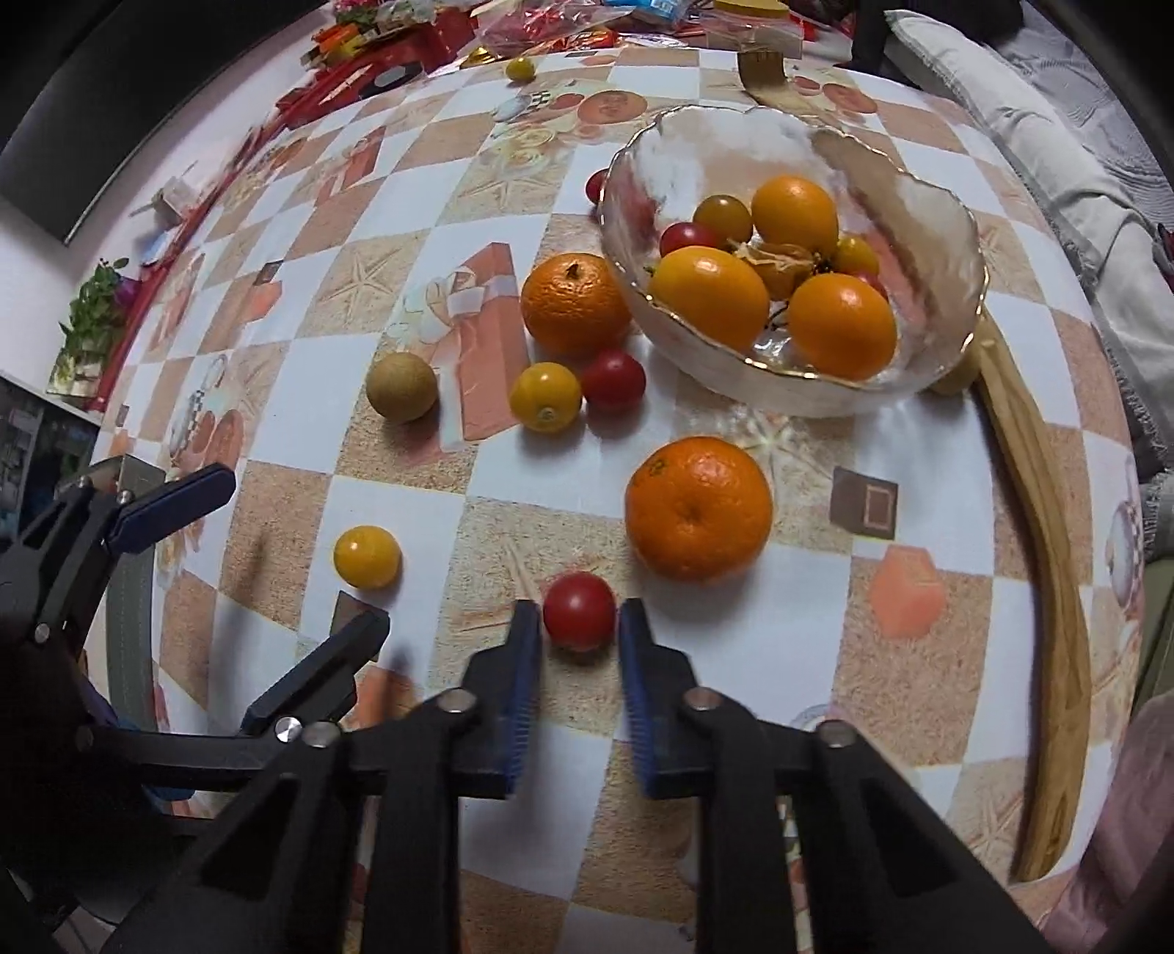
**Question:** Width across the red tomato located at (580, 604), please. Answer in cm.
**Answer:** 1.9 cm

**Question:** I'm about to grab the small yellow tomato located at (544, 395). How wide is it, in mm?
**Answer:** 22 mm

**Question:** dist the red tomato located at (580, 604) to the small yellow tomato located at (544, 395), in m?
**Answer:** 0.060 m

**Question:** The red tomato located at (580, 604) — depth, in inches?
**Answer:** 4.5 in

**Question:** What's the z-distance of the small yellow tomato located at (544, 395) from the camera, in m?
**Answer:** 0.130 m

